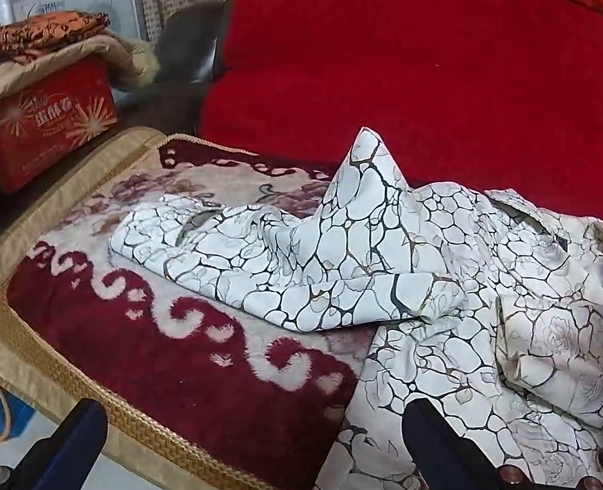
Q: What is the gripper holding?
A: The gripper doesn't appear to be holding anything.
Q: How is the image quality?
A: Fairly clear but slightly soft and grainy
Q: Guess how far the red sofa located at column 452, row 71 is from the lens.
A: About 51.1cm.
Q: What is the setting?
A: It looks like a seat indoors, with a plush patterned cover and a red backrest.
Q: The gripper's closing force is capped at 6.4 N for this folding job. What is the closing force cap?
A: 6.4 N
